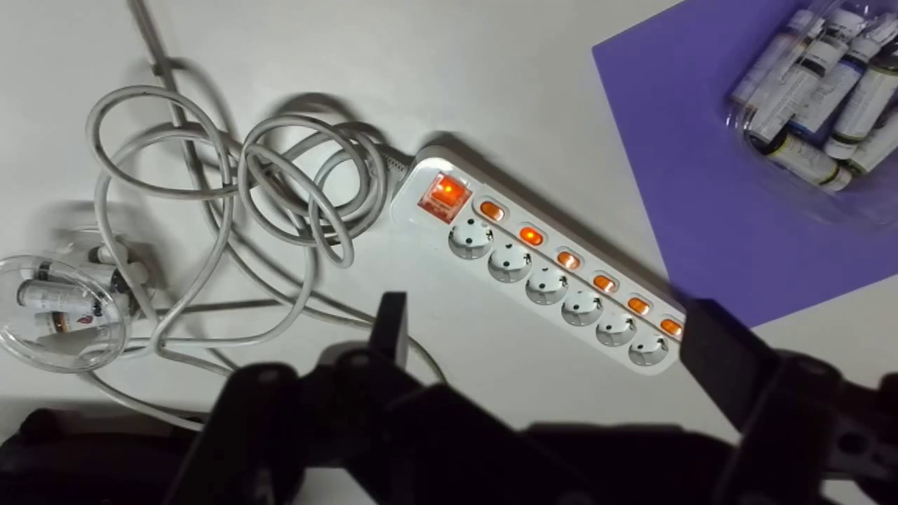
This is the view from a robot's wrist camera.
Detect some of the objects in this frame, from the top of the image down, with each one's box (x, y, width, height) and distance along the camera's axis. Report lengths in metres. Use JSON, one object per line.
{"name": "purple sheet", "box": [593, 0, 305, 325], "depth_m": 0.488}
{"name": "clear plastic container", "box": [727, 0, 171, 230], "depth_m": 0.464}
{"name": "small glass vial", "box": [731, 9, 93, 100], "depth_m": 0.384}
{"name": "small glass vial", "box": [824, 44, 74, 116], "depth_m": 0.390}
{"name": "small glass vial", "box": [753, 130, 99, 61], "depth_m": 0.418}
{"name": "white power strip", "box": [391, 147, 294, 228], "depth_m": 0.456}
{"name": "small glass vial", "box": [86, 242, 43, 23], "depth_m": 0.466}
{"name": "clear plastic container", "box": [0, 254, 130, 119], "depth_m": 0.470}
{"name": "small glass vial", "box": [21, 260, 128, 32], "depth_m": 0.455}
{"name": "small glass vial", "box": [16, 280, 86, 37], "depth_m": 0.451}
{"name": "small glass vial", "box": [34, 311, 70, 23], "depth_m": 0.471}

